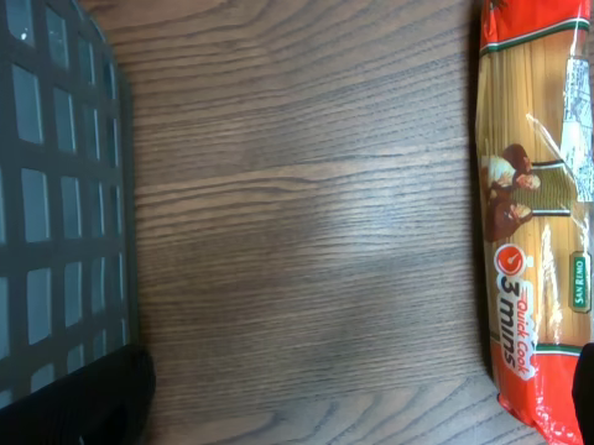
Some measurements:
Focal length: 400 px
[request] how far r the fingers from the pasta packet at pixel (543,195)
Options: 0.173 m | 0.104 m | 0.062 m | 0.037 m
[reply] 0.173 m
